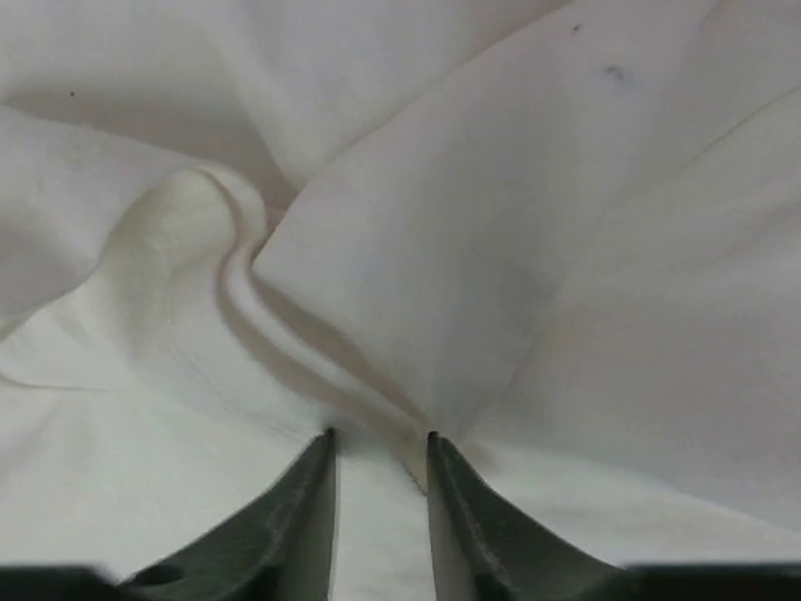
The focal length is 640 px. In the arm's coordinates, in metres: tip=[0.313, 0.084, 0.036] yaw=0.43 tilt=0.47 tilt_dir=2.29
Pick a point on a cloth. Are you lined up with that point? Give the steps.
Cloth: pixel (572, 221)
Spot straight below the gripper: (384, 437)
Error right in the picture ≈ 0.040 m
Error up in the picture ≈ 0.052 m
Picture right, in the arm's axes = (cos(yaw), sin(yaw)) = (cos(0.43), sin(0.43)) = (0.909, 0.417)
Picture up, in the arm's axes = (-sin(yaw), cos(yaw)) = (-0.417, 0.909)
Move = error right * picture right + error up * picture up = 0.040 * (0.909, 0.417) + 0.052 * (-0.417, 0.909) = (0.015, 0.064) m
Goal = tip + move = (0.313, 0.084) + (0.015, 0.064) = (0.328, 0.148) m
Distance to move = sqrt(0.015^2 + 0.064^2) = 0.066 m
Lined up (within 0.02 m)? 0.066 >= 0.02, so no
